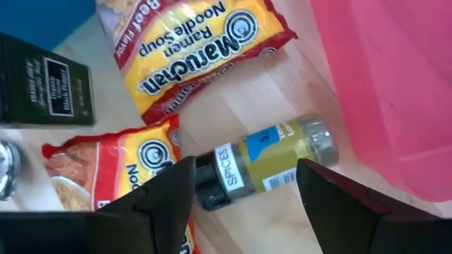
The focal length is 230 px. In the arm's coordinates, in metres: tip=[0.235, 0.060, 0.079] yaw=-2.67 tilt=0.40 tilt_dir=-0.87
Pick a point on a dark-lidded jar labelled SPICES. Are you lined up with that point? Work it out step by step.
Dark-lidded jar labelled SPICES: pixel (248, 166)
Going straight down, the gripper lands at: (248, 156)
Gap right in the image ~ 0.001 m
Gap up in the image ~ -0.007 m
Image right, in the arm's axes = (cos(yaw), sin(yaw)) = (cos(-2.67), sin(-2.67)) = (-0.891, -0.454)
Image up, in the arm's axes = (-sin(yaw), cos(yaw)) = (0.454, -0.891)
Move = gap right * image right + gap up * image up = 0.001 * (-0.891, -0.454) + (-0.007) * (0.454, -0.891) = (-0.004, 0.006) m
Goal = tip + move = (0.235, 0.060) + (-0.004, 0.006) = (0.231, 0.066) m
Distance to move = sqrt((-0.004)**2 + 0.006**2) = 0.007 m
Lined up (within 0.02 m)? 0.007 < 0.02, so yes
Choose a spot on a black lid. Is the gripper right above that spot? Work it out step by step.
Black lid: pixel (214, 200)
Going straight down, the gripper lands at: (248, 156)
Gap right in the image ~ -0.024 m
Gap up in the image ~ -0.032 m
Image right, in the arm's axes = (cos(yaw), sin(yaw)) = (cos(-2.67), sin(-2.67)) = (-0.891, -0.454)
Image up, in the arm's axes = (-sin(yaw), cos(yaw)) = (0.454, -0.891)
Move = gap right * image right + gap up * image up = -0.024 * (-0.891, -0.454) + (-0.032) * (0.454, -0.891) = (0.007, 0.039) m
Goal = tip + move = (0.235, 0.060) + (0.007, 0.039) = (0.242, 0.099) m
Distance to move = sqrt(0.007**2 + 0.039**2) = 0.040 m
Lined up (within 0.02 m)? 0.040 >= 0.02, so no
